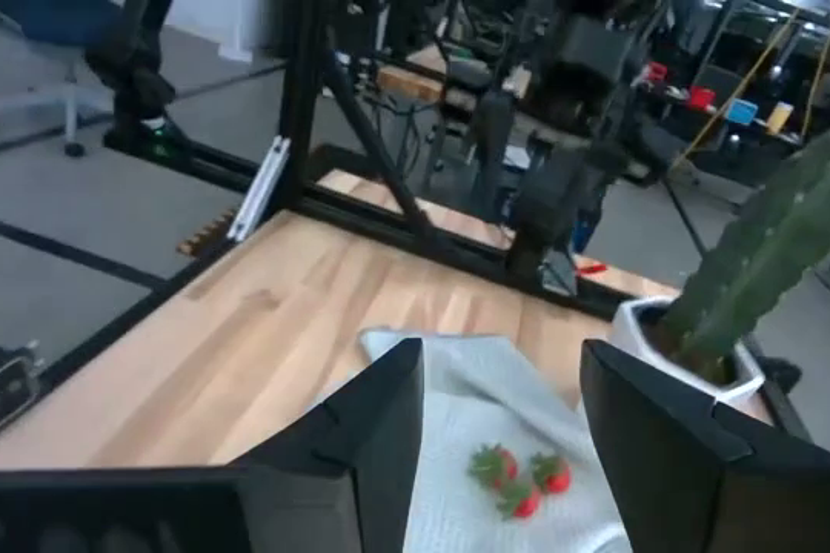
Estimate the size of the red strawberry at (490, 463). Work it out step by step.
True size: about 3.7 cm
Edges: (478, 451), (507, 480)
Size in the image = sqrt((507 - 478)^2 + (480 - 451)^2) = 41 px
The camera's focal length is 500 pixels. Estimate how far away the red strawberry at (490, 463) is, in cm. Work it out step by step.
Depth = focal length * true size / size in the image = 500 * 3.7 / 41 = 45.1 cm
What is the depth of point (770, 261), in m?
0.390
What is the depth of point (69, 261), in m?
1.640
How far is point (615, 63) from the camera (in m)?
0.329
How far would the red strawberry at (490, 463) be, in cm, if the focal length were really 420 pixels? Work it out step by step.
Depth = focal length * true size / size in the image = 420 * 3.7 / 41 = 37.9 cm
